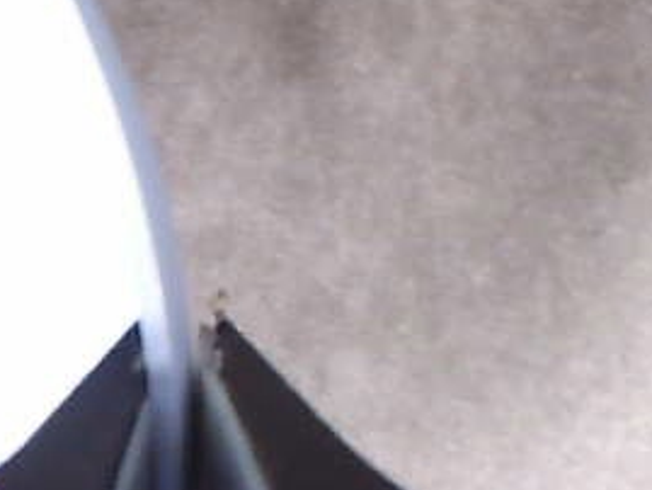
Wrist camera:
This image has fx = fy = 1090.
The point at (650, 479) is at a depth of 8 inches.
Along the camera's viewing axis, the point at (163, 270) is 4 inches out.
From the lens, the point at (219, 258) is about 10 inches away.
From the viewpoint, the point at (527, 411) is farther than the point at (66, 476) by approximately 5 inches.
The camera is separated from the point at (471, 423) by 9 inches.
The point at (418, 180) lies at roughly 9 inches from the camera.
The point at (650, 479) lies at a distance from the point at (219, 258) of about 4 inches.
